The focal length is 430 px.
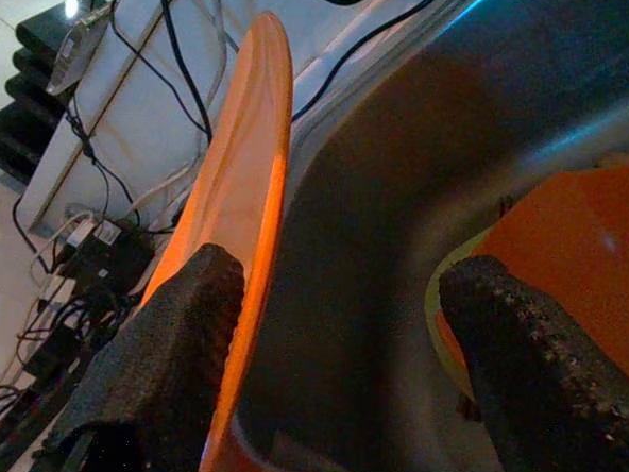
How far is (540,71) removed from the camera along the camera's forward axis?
0.356 meters

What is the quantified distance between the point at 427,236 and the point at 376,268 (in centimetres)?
7.0

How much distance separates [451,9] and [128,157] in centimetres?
51.4

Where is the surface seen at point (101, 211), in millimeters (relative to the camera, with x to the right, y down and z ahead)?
(-391, -46, 779)

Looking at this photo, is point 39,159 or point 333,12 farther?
point 39,159

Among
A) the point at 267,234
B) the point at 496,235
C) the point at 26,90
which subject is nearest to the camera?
the point at 267,234

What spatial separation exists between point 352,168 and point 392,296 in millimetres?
132

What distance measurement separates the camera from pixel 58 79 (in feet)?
1.700

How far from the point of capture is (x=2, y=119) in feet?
2.395

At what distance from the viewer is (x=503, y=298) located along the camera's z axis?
0.077 meters

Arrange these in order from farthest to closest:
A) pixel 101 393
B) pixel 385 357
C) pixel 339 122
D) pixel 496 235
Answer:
pixel 339 122
pixel 385 357
pixel 496 235
pixel 101 393

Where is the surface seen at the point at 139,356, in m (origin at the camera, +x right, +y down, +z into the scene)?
(-0.027, 0.019, 0.065)

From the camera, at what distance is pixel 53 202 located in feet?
2.613

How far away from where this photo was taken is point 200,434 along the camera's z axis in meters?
0.070

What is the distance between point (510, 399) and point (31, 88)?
32.71 inches

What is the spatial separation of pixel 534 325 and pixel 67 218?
913 millimetres

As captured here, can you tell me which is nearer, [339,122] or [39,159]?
[339,122]

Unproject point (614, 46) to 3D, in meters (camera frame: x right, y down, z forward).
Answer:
(0.237, -0.150, 0.328)

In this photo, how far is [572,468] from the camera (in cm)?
5.9

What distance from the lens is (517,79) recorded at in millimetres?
365

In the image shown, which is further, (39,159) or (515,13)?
(39,159)

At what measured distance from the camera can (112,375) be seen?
6.3 centimetres

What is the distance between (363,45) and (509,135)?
0.184 metres
